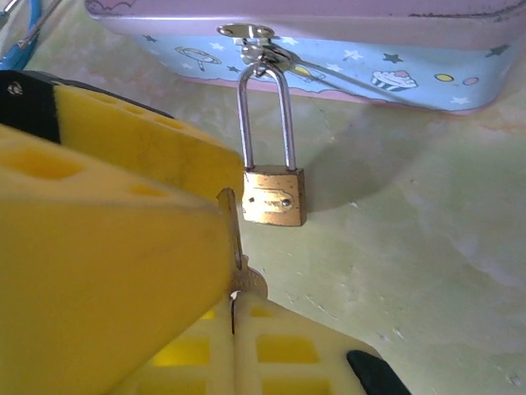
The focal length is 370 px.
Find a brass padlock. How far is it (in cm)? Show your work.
Location: (274, 188)
Endpoints: (267, 62), (275, 225)
Size in pixels = sqrt((275 - 267)^2 + (225 - 62)^2) = 163 px
Physical size: about 7.2 cm
Depth = focal length * physical size / size in pixels = 370 * 7.2 / 163 = 16.3 cm
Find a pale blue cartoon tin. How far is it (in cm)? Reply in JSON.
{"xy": [415, 23], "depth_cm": 10.0}
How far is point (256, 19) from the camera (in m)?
0.124
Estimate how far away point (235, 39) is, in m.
0.146
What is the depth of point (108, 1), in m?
0.163
